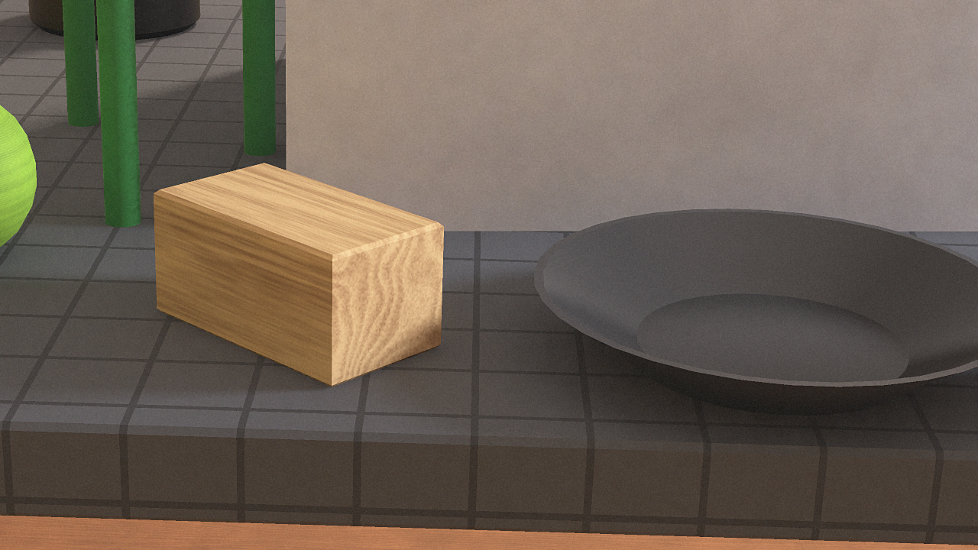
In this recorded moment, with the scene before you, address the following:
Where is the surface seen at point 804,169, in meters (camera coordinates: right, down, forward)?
(0.118, -0.039, 0.692)

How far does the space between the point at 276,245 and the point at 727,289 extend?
0.532 feet

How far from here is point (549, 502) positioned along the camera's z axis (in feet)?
1.736

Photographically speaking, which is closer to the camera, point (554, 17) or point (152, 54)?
point (554, 17)

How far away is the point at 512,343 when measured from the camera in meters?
0.588

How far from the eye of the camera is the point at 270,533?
220.3 centimetres

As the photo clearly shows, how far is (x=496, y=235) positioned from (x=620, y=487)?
0.177m

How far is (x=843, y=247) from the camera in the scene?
63.4cm

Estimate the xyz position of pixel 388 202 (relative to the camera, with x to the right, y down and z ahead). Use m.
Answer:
(-0.037, -0.027, 0.681)

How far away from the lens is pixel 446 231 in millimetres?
686

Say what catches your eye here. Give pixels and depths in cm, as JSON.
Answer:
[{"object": "plate", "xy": [769, 306], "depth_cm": 61.5}]

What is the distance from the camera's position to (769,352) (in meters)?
0.578

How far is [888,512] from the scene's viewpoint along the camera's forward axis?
1.740ft

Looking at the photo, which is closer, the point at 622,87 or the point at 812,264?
the point at 812,264

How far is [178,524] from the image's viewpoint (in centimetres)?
221.7

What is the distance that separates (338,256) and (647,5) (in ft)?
0.607

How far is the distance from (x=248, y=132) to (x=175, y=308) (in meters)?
0.184

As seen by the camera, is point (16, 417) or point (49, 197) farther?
point (49, 197)
